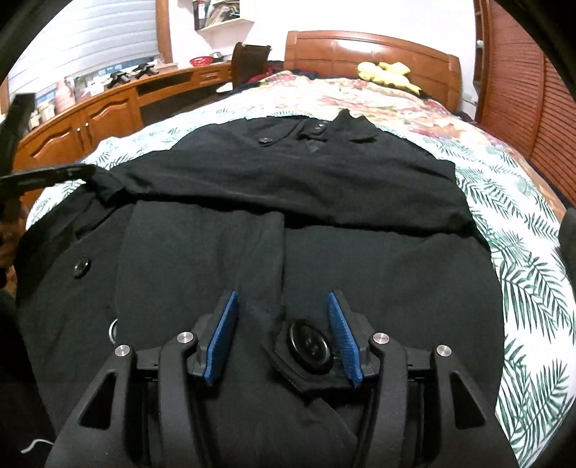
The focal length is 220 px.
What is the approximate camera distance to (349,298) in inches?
4.87

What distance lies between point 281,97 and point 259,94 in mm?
186

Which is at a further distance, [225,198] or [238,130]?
[238,130]

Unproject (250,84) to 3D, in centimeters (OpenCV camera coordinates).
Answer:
(-19.2, -98.3, 115.2)

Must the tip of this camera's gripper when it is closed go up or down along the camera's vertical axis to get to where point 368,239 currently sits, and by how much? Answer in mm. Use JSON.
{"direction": "up", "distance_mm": 36}

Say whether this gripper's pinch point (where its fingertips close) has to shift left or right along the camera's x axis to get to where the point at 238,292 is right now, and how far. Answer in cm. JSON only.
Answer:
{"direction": "left", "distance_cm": 2.6}

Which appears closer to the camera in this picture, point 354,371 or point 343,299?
point 354,371

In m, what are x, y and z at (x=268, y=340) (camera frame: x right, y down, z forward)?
(-0.006, 0.051, 0.102)

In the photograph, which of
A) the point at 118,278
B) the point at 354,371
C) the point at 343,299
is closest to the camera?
the point at 354,371

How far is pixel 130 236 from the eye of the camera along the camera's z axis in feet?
0.53

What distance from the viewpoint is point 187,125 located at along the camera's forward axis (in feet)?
1.71

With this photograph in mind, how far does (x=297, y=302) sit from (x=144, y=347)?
0.09m

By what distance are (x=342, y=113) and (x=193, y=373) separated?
51.0cm

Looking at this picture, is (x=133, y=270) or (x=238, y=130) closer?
(x=133, y=270)

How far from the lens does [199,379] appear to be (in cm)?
6.1

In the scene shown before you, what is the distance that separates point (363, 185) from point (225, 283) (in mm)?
160

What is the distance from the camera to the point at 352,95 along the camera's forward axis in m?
1.02

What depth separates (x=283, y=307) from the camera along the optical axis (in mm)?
119

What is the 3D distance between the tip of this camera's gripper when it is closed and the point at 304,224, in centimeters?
7.7

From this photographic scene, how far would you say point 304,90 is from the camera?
1060mm

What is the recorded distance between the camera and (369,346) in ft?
0.23

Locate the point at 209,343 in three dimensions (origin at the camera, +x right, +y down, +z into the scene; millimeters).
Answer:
(-27, 40, 74)

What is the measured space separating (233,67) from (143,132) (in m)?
0.85

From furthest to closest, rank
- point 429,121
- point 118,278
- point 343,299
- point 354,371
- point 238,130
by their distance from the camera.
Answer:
point 429,121
point 238,130
point 118,278
point 343,299
point 354,371

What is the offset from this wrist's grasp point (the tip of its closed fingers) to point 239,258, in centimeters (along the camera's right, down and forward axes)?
(-2.9, -2.3, 2.1)

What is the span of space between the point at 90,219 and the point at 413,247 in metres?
0.31

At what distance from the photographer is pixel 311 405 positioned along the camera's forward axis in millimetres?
75
